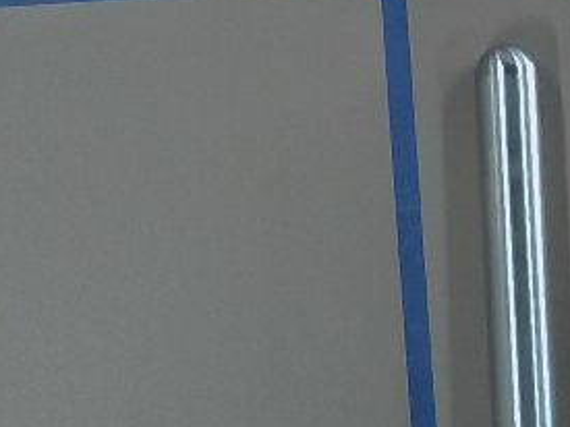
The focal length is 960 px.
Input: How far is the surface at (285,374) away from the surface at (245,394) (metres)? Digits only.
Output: 0.017
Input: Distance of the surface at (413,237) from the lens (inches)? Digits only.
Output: 14.8
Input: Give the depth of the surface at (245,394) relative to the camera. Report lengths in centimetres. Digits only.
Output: 38.8
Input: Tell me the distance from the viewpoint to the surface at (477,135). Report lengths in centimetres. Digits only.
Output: 37.1
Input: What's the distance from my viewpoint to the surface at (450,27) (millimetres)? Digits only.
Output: 366
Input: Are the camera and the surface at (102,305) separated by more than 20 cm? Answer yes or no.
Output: yes
